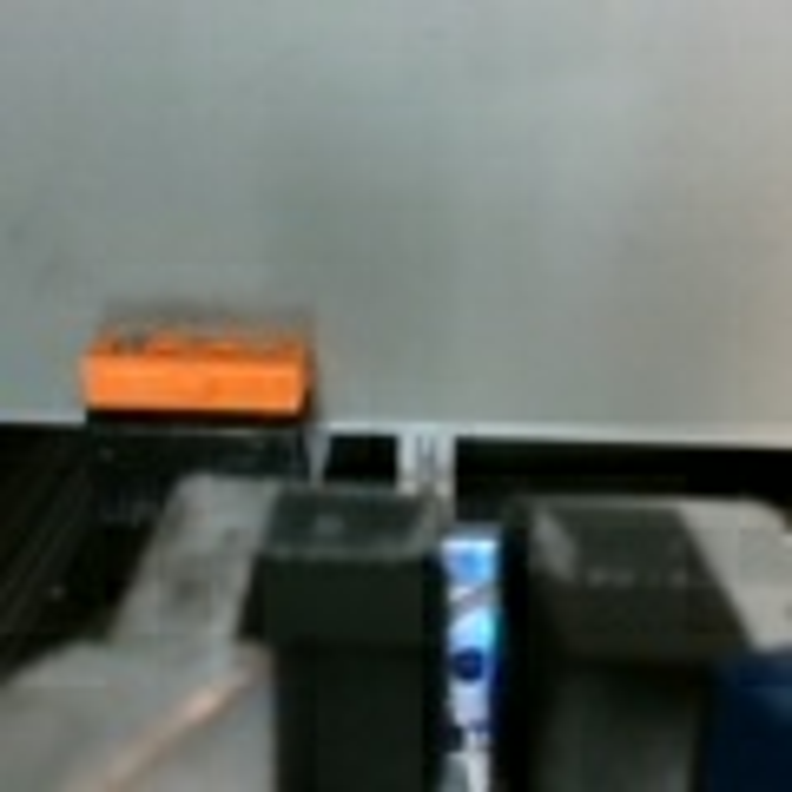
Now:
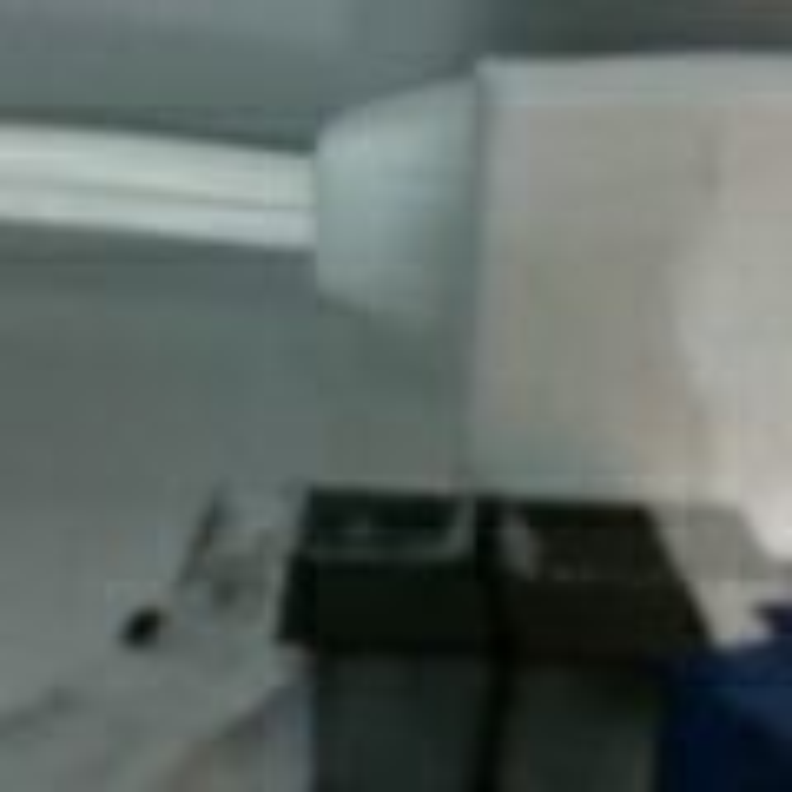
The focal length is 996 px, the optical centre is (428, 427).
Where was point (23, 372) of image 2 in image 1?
out of view
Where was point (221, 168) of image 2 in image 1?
out of view
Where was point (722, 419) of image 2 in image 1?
out of view
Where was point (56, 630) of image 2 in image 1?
[280, 100]
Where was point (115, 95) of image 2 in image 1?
out of view
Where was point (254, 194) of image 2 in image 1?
out of view
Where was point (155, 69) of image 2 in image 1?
out of view
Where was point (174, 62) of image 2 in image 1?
out of view
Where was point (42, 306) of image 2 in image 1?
out of view
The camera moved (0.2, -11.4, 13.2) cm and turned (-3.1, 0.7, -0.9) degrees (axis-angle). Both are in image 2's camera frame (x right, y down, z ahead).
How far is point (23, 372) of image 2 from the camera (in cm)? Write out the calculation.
Match in image 1: out of view, so can't triangulate
Depth by eye ≈ 9.0 cm
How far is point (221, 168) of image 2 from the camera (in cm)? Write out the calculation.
Match in image 1: out of view, so can't triangulate
Depth by eye ≈ 7.1 cm
